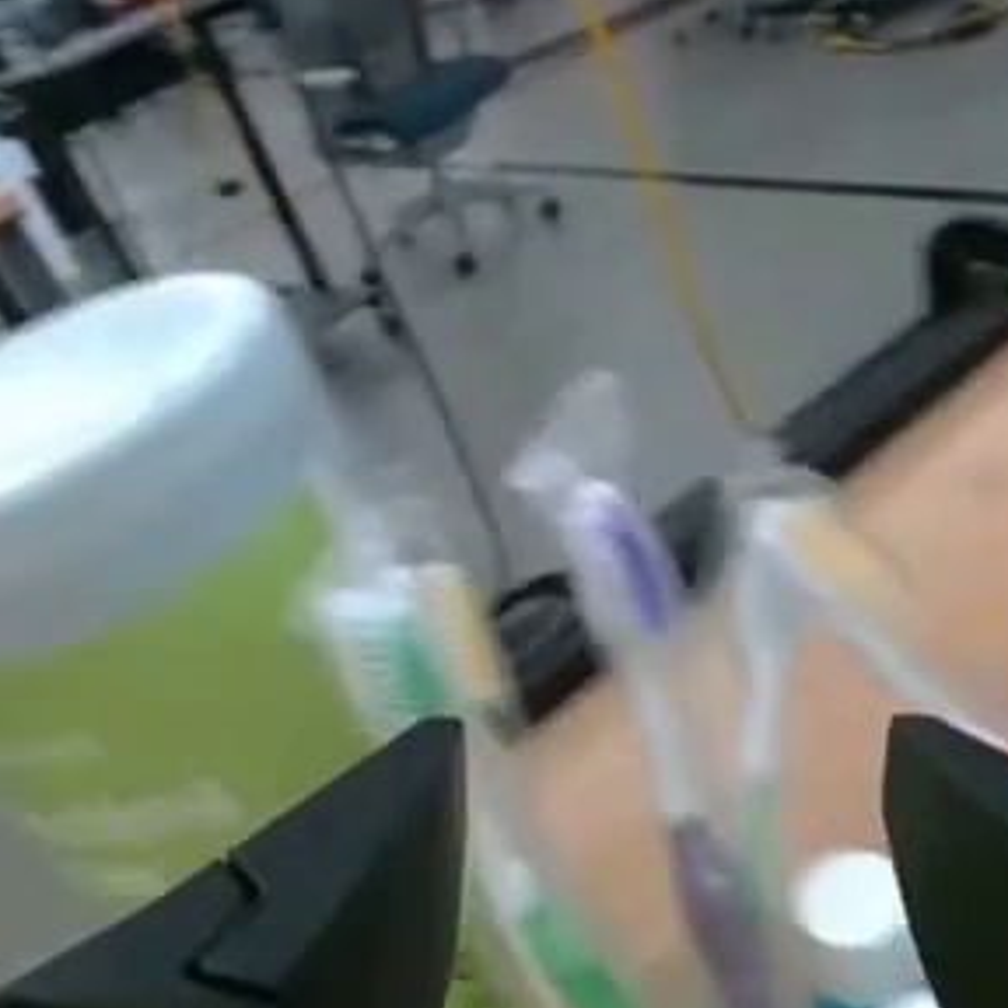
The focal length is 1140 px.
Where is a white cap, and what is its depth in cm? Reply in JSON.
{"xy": [848, 908], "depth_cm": 21.0}
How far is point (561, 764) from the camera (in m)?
0.404
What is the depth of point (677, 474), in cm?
216.1
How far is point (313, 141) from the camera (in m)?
3.307
